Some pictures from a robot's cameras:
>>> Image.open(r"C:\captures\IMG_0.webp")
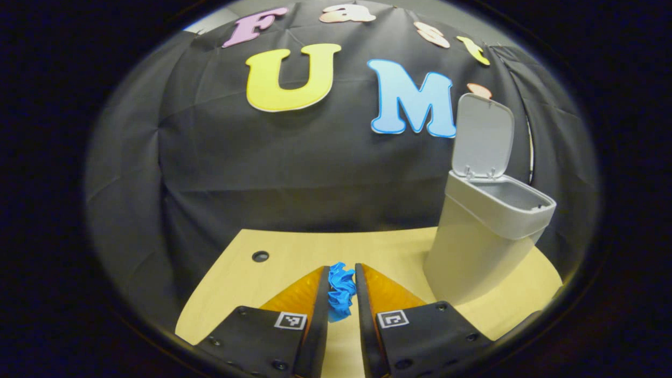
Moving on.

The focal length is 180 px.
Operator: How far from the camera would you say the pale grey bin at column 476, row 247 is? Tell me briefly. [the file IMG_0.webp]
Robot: Close to 20.4 cm.
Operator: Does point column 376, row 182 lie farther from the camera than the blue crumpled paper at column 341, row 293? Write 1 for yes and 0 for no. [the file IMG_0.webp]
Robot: 1
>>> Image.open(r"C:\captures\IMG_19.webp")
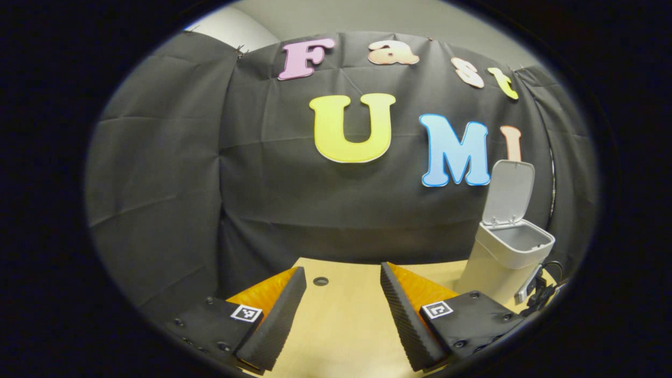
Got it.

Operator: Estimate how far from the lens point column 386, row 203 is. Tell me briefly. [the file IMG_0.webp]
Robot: Roughly 54.6 cm from the viewpoint.
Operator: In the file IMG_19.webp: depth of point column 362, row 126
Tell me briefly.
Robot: Its depth is about 55.0 cm.
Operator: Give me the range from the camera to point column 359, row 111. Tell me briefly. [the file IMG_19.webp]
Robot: The depth is 54.5 cm.
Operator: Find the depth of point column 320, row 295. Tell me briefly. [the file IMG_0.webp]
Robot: 8.1 cm or so.
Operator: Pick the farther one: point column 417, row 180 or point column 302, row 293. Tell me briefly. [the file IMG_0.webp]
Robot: Point column 417, row 180 sits farther back.
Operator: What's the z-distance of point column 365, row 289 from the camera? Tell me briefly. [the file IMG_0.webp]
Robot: Approximately 8.5 cm.
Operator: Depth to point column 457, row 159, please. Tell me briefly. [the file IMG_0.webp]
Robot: Its depth is about 30.9 cm.
